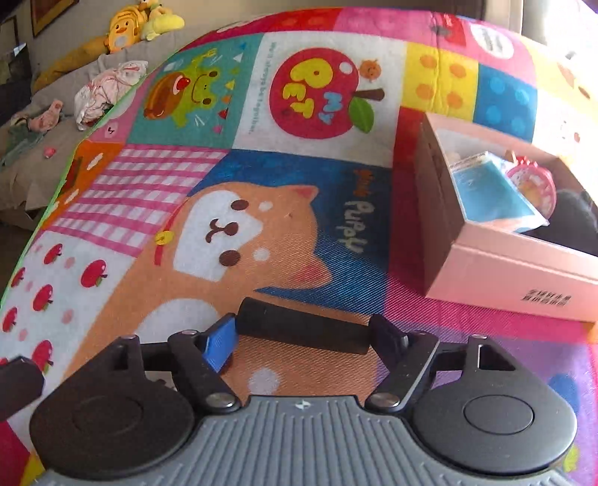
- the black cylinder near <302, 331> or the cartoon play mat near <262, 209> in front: the black cylinder
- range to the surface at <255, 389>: 13.8 cm
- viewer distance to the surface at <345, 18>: 28.3 cm
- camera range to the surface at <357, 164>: 30.0 cm
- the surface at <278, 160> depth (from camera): 30.6 cm
